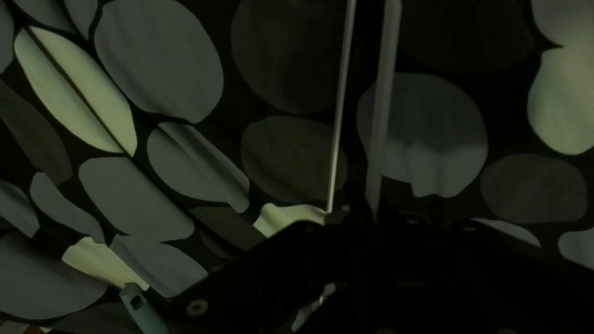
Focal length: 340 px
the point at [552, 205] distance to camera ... 0.20 meters
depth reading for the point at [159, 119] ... 0.24 meters
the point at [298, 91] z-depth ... 0.21 meters
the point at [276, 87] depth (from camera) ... 0.21 meters
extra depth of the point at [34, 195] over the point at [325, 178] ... 0.10 meters
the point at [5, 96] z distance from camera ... 0.25 meters
